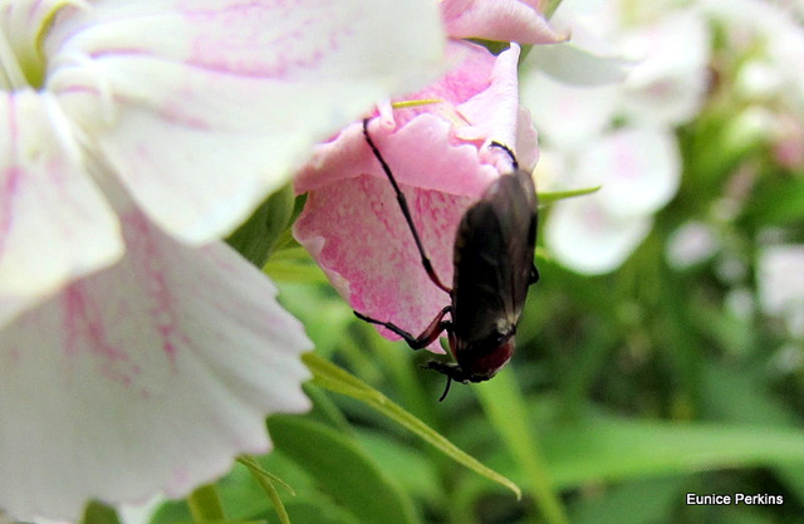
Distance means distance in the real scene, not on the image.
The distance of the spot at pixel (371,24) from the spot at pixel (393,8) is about 0.1cm.
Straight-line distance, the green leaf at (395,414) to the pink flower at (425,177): 1.4cm.
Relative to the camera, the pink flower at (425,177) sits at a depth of 5.4cm.
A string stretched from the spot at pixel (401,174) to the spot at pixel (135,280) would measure 1.2cm.
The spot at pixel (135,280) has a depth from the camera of 4.8cm.
